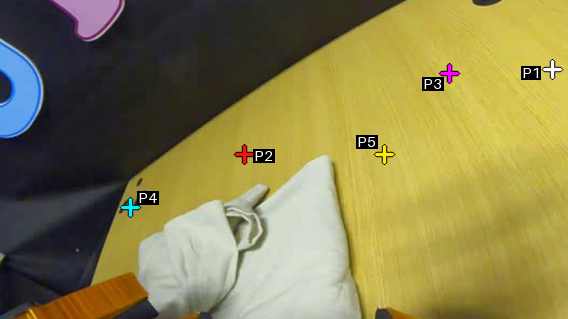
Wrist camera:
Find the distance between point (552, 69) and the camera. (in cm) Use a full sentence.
The distance between the camera and point (552, 69) comes out to 27.5 cm.

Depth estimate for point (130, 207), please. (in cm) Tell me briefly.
Point (130, 207) appears at a camera distance of 83.9 cm.

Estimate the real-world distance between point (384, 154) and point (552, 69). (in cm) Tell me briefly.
Point (384, 154) and point (552, 69) are 22.2 cm apart.

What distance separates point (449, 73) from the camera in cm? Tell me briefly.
Point (449, 73) lies at roughly 37.9 cm from the camera.

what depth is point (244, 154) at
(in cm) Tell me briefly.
Measured from the camera, point (244, 154) is 59.1 cm away.

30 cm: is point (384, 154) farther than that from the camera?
Yes.

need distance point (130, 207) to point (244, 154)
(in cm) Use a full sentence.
The actual distance between point (130, 207) and point (244, 154) is close to 44.3 cm.

